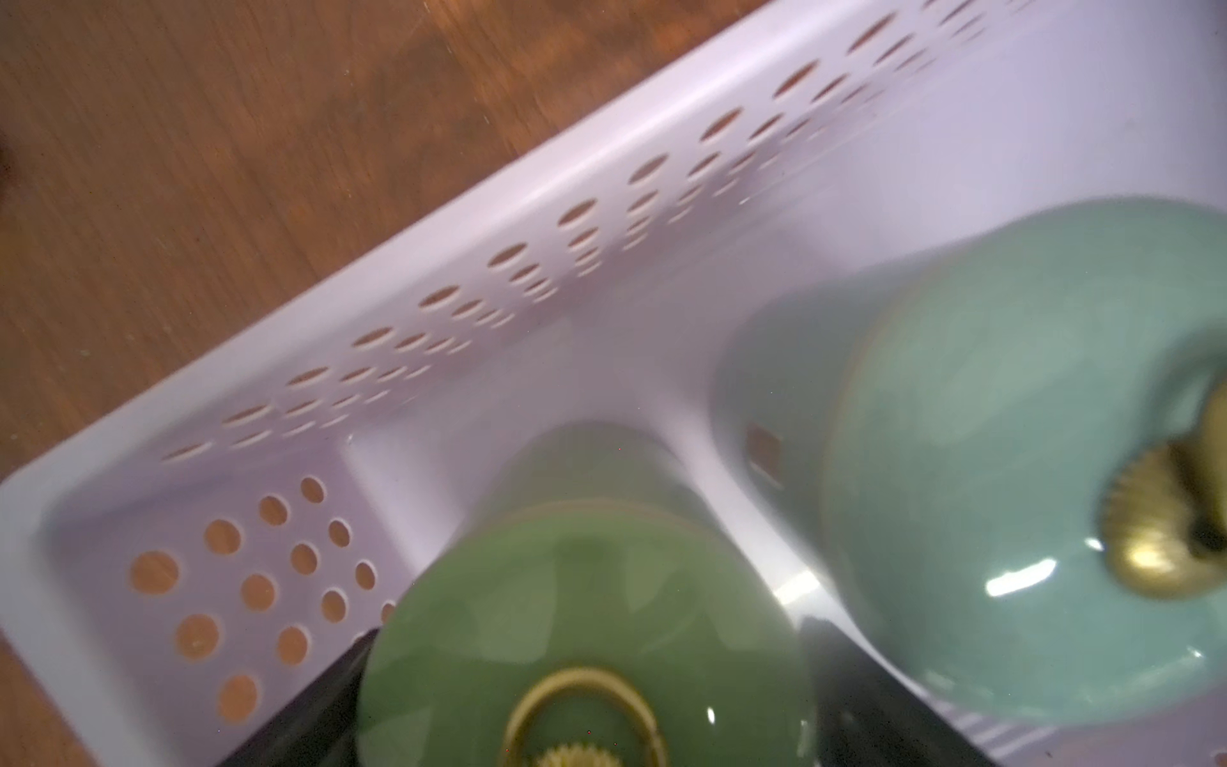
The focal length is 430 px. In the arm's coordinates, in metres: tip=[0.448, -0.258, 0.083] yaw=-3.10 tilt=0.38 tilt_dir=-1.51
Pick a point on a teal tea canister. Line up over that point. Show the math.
Teal tea canister: at (969, 411)
Where the gripper would land: (606, 523)
Error right in the image ≈ 0.054 m
Error up in the image ≈ 0.050 m
Image right, in the arm's axes = (cos(yaw), sin(yaw)) = (cos(-3.10), sin(-3.10)) = (-0.999, -0.042)
Image up, in the arm's axes = (-sin(yaw), cos(yaw)) = (0.042, -0.999)
Move = error right · image right + error up · image up = 0.054 · (-0.999, -0.042) + 0.050 · (0.042, -0.999) = (-0.052, -0.052) m
Target = tip + move = (0.448, -0.258) + (-0.052, -0.052) = (0.396, -0.310) m
Distance to move = √((-0.052)² + (-0.052)²) = 0.074 m
Lined up before moving (within 0.02 m)? 0.074 ≥ 0.02, so no
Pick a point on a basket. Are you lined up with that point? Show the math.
Basket: at (219, 534)
Where the gripper would land: (606, 523)
Error right in the image ≈ -0.094 m
Error up in the image ≈ 0.018 m (measured parallel to the ground, though from here the point appears below the landing spot)
Image right, in the arm's axes = (cos(yaw), sin(yaw)) = (cos(-3.10), sin(-3.10)) = (-0.999, -0.042)
Image up, in the arm's axes = (-sin(yaw), cos(yaw)) = (0.042, -0.999)
Move = error right · image right + error up · image up = -0.094 · (-0.999, -0.042) + 0.018 · (0.042, -0.999) = (0.095, -0.014) m
Target = tip + move = (0.448, -0.258) + (0.095, -0.014) = (0.543, -0.272) m
Distance to move = √(0.095² + (-0.014)²) = 0.096 m
Lined up (within 0.02 m)? 0.096 ≥ 0.02, so no
